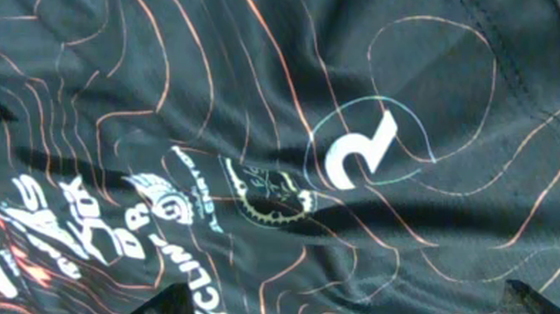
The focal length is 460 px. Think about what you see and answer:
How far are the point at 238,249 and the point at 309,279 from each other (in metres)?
0.038

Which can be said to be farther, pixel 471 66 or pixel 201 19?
pixel 201 19

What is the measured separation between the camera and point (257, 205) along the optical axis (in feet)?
0.669

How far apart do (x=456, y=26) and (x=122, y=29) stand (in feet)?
0.395

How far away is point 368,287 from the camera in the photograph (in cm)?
20.5

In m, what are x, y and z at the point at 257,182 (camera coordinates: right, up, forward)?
(-0.008, -0.011, 0.195)

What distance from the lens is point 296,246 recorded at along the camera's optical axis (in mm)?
209

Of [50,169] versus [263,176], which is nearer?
[263,176]

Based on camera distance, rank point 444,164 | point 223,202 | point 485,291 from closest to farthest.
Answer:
point 444,164
point 485,291
point 223,202

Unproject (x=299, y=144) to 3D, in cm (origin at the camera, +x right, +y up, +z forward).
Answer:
(0.8, 0.5, 17.2)

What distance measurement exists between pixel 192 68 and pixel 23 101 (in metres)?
0.108

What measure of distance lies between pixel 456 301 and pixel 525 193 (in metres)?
0.066

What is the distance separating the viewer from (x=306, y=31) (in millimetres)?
143

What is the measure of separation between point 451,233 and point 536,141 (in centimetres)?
5.1

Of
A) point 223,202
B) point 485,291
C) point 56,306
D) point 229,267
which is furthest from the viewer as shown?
point 56,306

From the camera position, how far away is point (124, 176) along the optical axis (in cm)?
23.6

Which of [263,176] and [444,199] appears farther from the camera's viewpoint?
[263,176]

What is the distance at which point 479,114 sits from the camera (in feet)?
0.433

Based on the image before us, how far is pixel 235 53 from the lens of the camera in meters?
0.161

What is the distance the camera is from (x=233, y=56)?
0.529ft

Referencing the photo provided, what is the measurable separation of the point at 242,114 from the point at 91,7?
0.067 metres

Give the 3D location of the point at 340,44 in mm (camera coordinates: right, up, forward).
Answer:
(19, 35, 140)

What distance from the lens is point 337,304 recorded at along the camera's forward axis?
223mm
